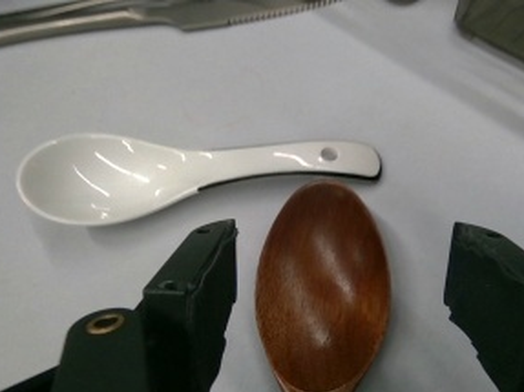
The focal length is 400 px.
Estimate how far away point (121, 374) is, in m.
0.054
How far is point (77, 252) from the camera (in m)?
0.152
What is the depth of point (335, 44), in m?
0.191
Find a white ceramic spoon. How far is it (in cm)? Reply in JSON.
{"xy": [97, 177], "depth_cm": 15.1}
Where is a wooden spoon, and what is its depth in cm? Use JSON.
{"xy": [324, 268], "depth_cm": 12.4}
